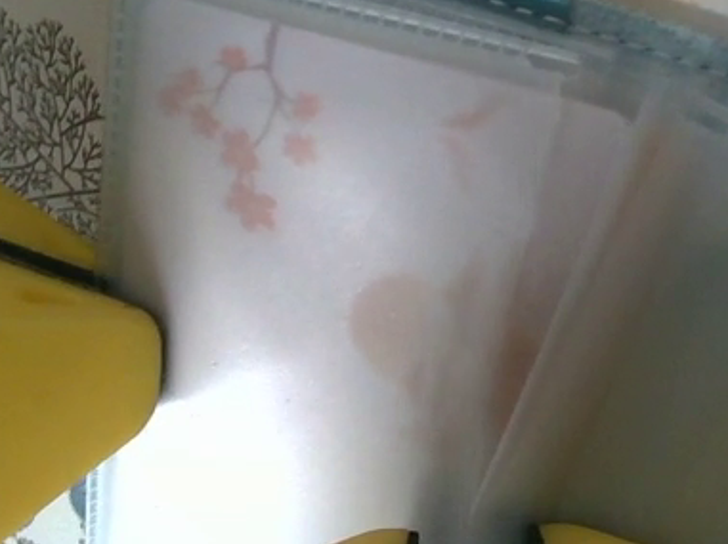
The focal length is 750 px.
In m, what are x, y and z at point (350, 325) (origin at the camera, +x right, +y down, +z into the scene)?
(-0.001, 0.007, 0.093)

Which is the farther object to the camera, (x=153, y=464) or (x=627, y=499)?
(x=153, y=464)

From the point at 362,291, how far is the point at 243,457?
0.033 m

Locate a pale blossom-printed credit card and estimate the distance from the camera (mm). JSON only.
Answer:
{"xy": [291, 258], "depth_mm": 95}

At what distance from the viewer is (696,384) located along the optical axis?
73mm

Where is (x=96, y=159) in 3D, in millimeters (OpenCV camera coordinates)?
(-43, -18, 128)

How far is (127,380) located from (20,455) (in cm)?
1.6

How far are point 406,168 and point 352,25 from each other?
0.057 feet

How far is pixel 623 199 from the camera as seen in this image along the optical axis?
0.239 ft

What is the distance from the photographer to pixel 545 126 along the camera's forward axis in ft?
0.247

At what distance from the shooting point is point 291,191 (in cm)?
9.3

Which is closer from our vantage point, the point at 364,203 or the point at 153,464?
the point at 364,203

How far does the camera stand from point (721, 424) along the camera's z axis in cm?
7.2

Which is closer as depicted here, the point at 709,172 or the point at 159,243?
the point at 709,172

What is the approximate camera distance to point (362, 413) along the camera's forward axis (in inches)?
3.72

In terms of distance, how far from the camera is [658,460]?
0.254ft

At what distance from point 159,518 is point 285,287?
0.050 meters

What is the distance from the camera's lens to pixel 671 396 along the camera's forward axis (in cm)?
7.5
